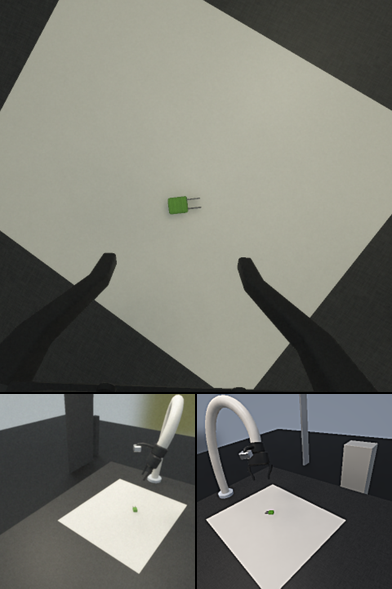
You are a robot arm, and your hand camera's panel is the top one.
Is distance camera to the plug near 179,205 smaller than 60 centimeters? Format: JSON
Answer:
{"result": true}
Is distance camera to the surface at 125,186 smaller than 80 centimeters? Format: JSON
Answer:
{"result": true}
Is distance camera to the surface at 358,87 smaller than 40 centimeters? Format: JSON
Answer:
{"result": true}
